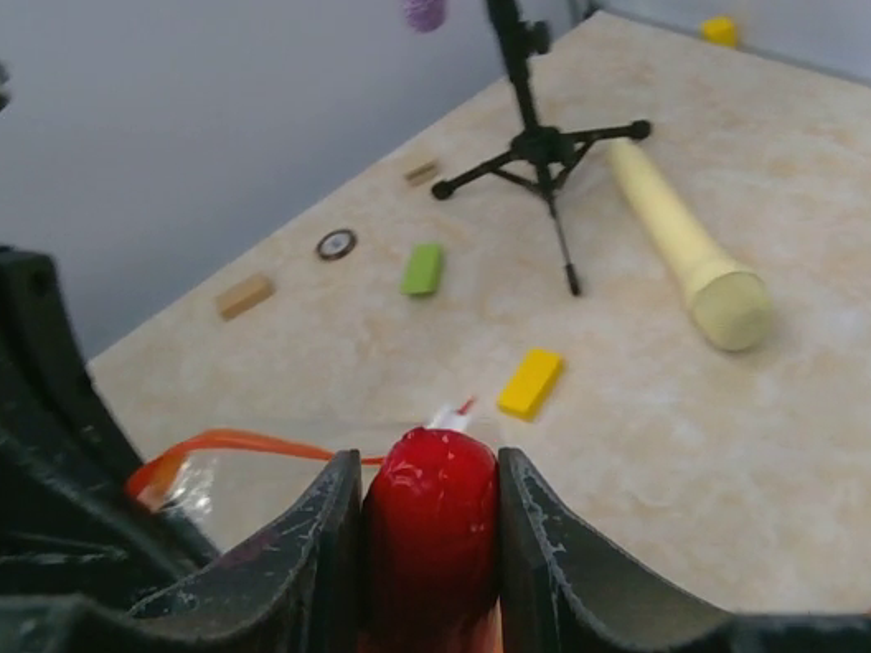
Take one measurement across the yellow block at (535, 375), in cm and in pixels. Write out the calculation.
Actual size ≈ 5.1 cm
Opposite edges: (512, 414), (550, 352)
Apparent size = √((550 − 512)² + (414 − 352)²) = 73 px
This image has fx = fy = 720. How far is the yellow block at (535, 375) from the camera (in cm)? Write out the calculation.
Depth = focal length × actual size ÷ apparent size = 720 × 5.1 ÷ 73 = 50.3 cm
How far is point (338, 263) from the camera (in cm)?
64.2
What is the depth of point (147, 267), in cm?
71.0
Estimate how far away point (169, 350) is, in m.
0.635
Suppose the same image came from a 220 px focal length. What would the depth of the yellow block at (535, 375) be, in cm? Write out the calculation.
Depth = focal length × actual size ÷ apparent size = 220 × 5.1 ÷ 73 = 15.4 cm
